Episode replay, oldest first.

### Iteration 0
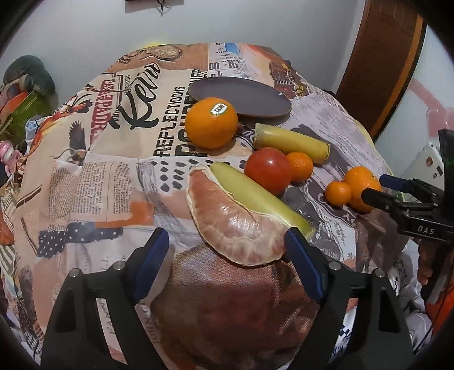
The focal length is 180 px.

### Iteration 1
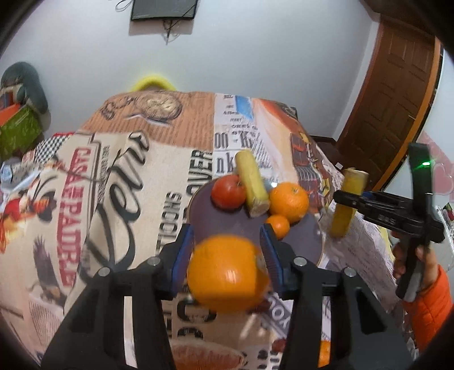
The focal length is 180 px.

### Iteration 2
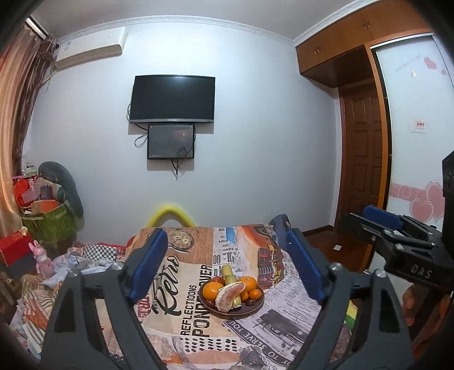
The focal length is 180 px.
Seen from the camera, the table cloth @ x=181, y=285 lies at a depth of 19.2 in.
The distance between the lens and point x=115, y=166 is 50.6 in.
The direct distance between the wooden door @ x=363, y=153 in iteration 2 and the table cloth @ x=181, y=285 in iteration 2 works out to 87.3 in.
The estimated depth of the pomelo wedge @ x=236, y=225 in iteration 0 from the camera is 4.9 in.
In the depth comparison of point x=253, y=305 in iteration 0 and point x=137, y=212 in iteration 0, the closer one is point x=253, y=305 in iteration 0.
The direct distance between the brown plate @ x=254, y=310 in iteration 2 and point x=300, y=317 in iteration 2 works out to 5.3 in.
